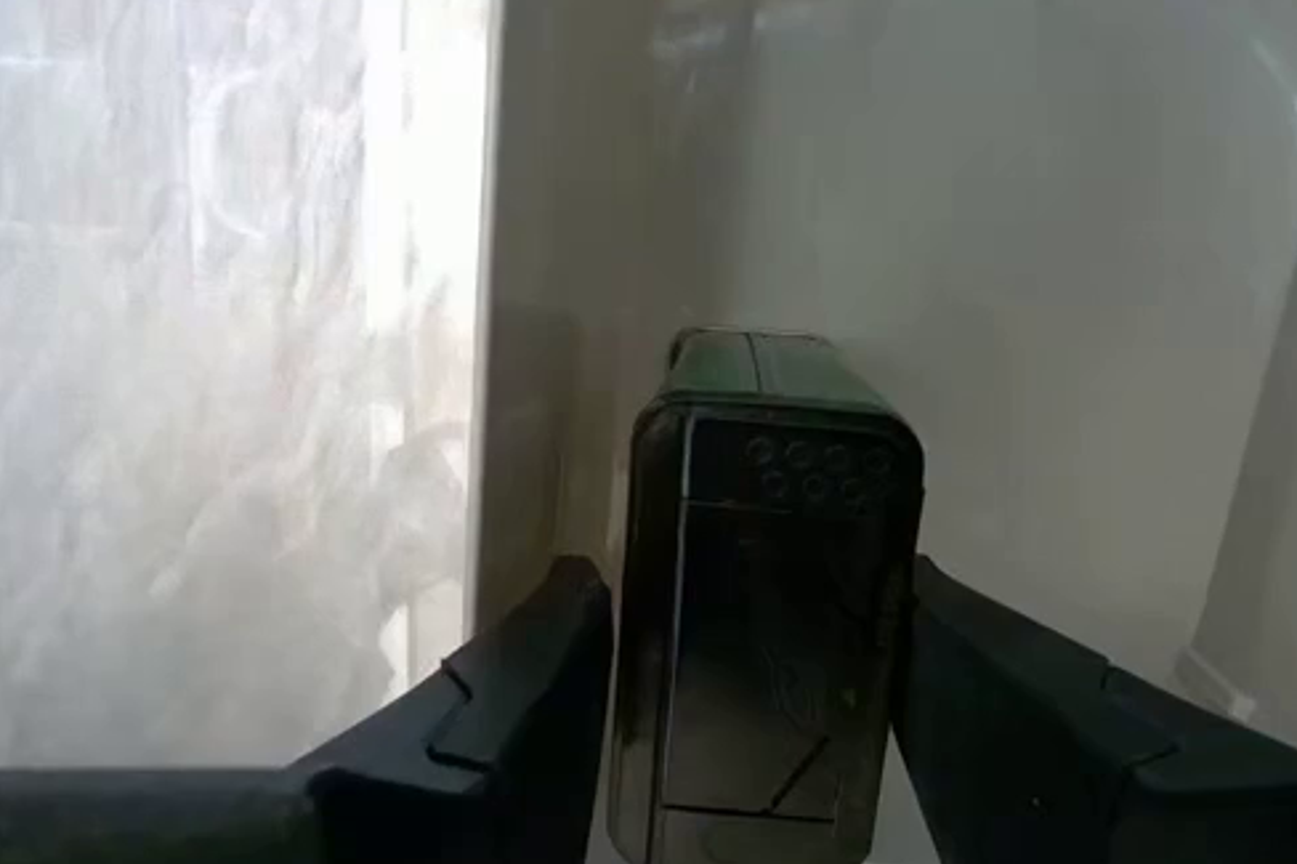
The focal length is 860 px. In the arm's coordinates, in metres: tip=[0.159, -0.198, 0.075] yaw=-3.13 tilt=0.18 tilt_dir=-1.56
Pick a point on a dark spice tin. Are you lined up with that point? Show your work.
Dark spice tin: pixel (761, 634)
Where the gripper would land: (740, 602)
Error right in the image ≈ 0.000 m
Error up in the image ≈ 0.004 m
Image right, in the arm's axes = (cos(yaw), sin(yaw)) = (cos(-3.13), sin(-3.13)) = (-1.000, -0.012)
Image up, in the arm's axes = (-sin(yaw), cos(yaw)) = (0.012, -1.000)
Move = error right · image right + error up · image up = 0.000 · (-1.000, -0.012) + 0.004 · (0.012, -1.000) = (0.000, -0.004) m
New position = tip + move = (0.159, -0.198) + (0.000, -0.004) = (0.159, -0.202) m
Distance to move = √(0.000² + (-0.004)²) = 0.004 m
Lined up (within 0.02 m)? 0.004 < 0.02, so yes
